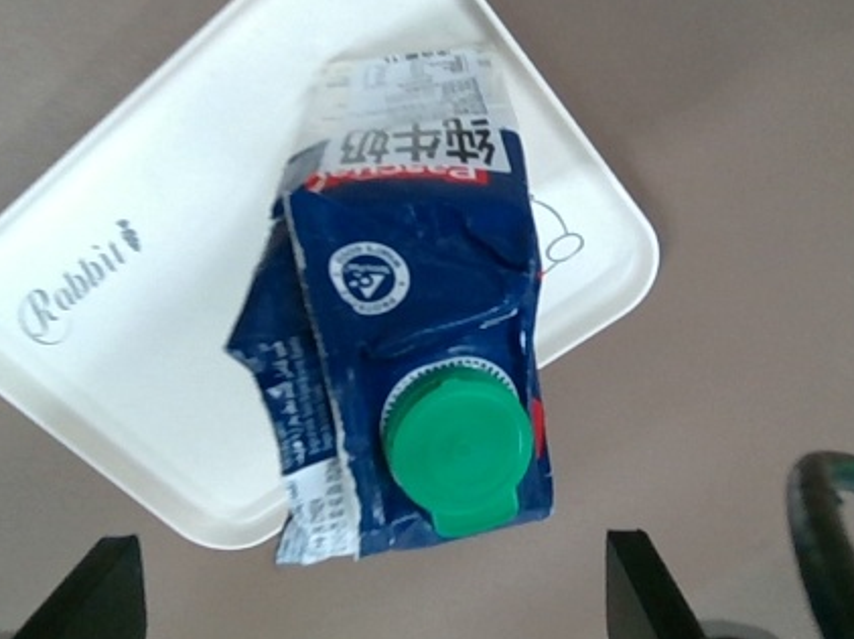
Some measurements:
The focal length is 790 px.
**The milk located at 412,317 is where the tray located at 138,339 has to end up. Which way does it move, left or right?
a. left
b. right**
b. right

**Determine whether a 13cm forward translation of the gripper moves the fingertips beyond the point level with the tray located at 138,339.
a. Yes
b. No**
b. No

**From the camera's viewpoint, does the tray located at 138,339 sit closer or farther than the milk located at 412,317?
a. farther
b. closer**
a. farther

